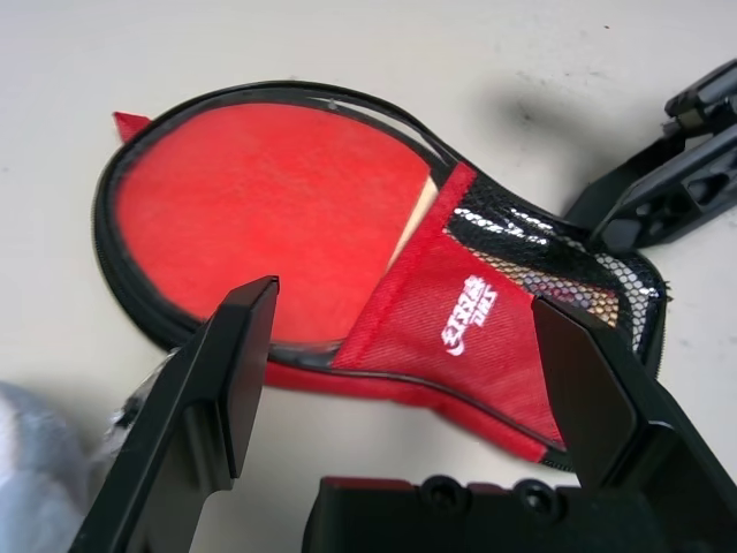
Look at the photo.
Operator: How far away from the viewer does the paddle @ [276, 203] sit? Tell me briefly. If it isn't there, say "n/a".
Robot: Approximately 233 millimeters.
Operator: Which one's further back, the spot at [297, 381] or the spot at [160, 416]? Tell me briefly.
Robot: I'd go with the spot at [297, 381].
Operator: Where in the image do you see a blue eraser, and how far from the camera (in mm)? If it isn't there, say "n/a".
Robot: n/a
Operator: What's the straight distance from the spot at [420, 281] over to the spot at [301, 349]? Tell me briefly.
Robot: Straight line: 63 millimeters.
